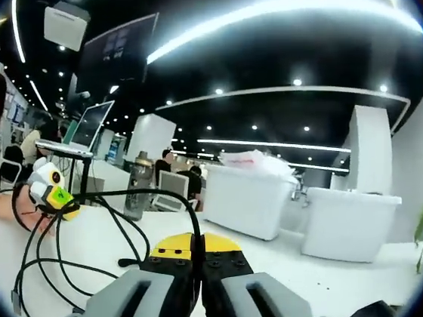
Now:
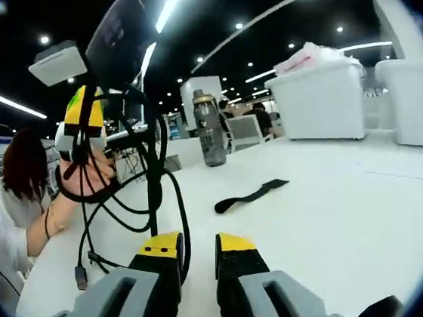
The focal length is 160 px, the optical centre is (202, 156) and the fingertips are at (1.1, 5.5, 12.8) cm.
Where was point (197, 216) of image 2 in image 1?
[104, 263]
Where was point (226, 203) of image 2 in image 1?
[127, 261]
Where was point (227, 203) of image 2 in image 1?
[128, 262]
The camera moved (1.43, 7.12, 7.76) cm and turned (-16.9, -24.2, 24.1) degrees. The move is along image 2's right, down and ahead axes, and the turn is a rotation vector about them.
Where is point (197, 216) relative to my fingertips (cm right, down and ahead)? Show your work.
Same point in image 1: (104, 263)
Lens distortion: too large to triangulate
Depth ≈ 22.0 cm
Right of the camera ≈ -0.7 cm
Down from the camera ≈ 8.7 cm
From the fingertips = (right, down, depth) - fingertips = (-0.7, 8.7, 22.0) - (1.1, 5.5, 12.8) = (-1.8, 3.2, 9.2) cm
Between the fingers? no
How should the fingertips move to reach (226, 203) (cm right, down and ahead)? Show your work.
Same point in image 1: (127, 261)
Lens distortion: too large to triangulate
Depth ≈ 22.6 cm
Right of the camera ≈ 3.5 cm
Down from the camera ≈ 6.9 cm
From the fingertips = (right, down, depth) - fingertips = (3.5, 6.9, 22.6) - (1.1, 5.5, 12.8) = (2.4, 1.4, 9.8) cm
Between the fingers? no
